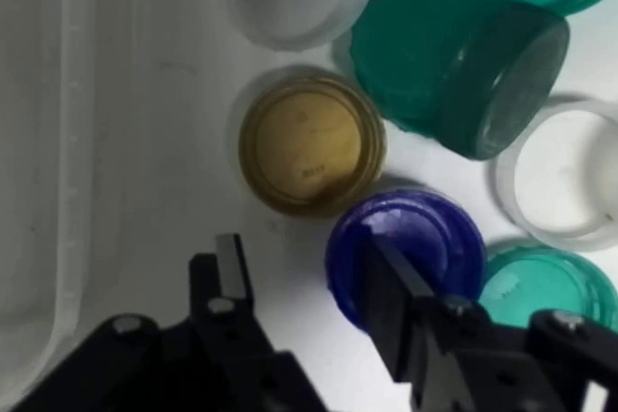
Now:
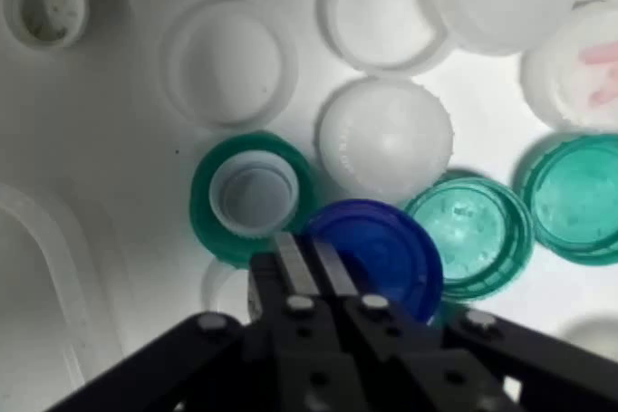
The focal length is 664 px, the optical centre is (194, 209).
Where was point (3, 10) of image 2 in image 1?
out of view
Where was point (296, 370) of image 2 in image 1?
on the gripper
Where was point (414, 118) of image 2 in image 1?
out of view
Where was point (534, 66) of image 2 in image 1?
out of view
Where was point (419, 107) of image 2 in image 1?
out of view
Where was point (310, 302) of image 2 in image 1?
on the gripper
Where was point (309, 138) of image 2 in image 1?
out of view
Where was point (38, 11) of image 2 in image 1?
out of view
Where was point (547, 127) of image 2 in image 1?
out of view
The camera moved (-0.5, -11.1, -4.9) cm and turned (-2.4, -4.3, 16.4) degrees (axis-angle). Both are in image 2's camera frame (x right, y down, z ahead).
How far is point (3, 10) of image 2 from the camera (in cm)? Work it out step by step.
Match in image 1: out of view, so can't triangulate
Depth by eye ≈ 22.0 cm
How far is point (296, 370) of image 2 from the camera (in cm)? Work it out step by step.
Match in image 1: it moves with the camera, so can't triangulate
Depth by eye ≈ 10.4 cm
